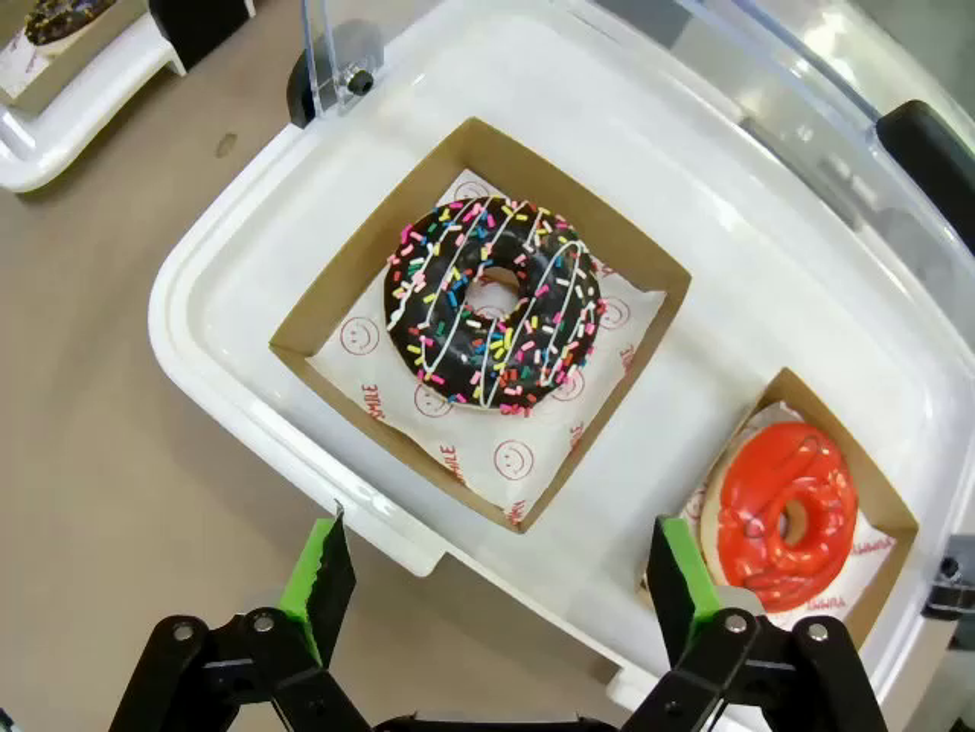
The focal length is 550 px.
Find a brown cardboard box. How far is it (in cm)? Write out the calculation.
Pixel: (476, 145)
Edge pixels: (388, 449), (584, 188)
Apparent span = √((584 - 388)² + (449 - 188)²) = 326 px
True span ≈ 14.6 cm
Distance = focal length × true span / apparent span = 550 × 14.6 / 326 = 24.6 cm
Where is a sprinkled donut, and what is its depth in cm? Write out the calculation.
Pixel: (482, 362)
Edge pixels: (386, 280), (597, 324)
Apparent span = √((597 - 386)² + (324 - 280)²) = 216 px
True span ≈ 9.0 cm
Distance = focal length × true span / apparent span = 550 × 9.0 / 216 = 22.9 cm
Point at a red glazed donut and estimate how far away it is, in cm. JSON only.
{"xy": [780, 504], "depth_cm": 22.6}
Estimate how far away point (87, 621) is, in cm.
21.1
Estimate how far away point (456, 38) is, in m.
0.279
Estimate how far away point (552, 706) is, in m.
0.236
